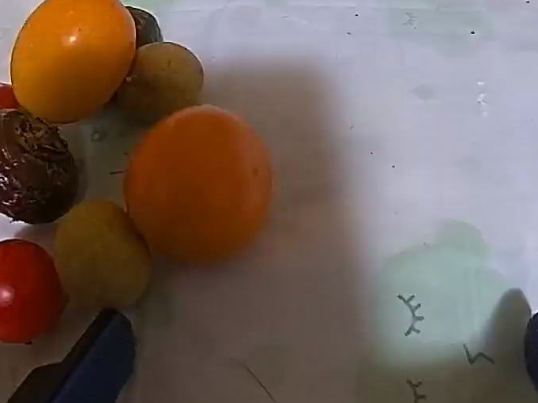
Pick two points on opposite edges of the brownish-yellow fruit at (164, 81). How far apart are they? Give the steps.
Real size: about 2.7 cm
Edges: (145, 122), (182, 46)
Size in the image = sqrt((182 - 145)^2 + (122 - 46)^2) = 85 px
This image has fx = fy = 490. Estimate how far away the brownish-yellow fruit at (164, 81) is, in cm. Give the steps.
Distance = focal length * real size / size in the image = 490 * 2.7 / 85 = 15.6 cm
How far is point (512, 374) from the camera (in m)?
0.106
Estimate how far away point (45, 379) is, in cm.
7.4
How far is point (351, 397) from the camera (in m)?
0.105
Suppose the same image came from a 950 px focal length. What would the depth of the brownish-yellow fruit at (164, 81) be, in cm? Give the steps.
Distance = focal length * real size / size in the image = 950 * 2.7 / 85 = 30.2 cm
